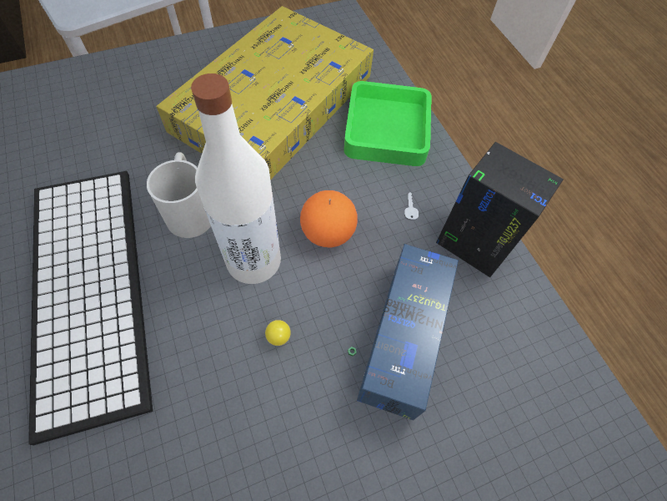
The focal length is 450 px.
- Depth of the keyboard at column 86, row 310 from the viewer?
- Around 567mm
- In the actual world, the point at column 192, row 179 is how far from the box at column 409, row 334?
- Around 363mm
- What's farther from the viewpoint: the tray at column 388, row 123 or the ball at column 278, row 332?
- The tray
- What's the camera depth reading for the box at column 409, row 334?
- Around 511mm
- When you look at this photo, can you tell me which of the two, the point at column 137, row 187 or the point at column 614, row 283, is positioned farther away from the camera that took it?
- The point at column 614, row 283
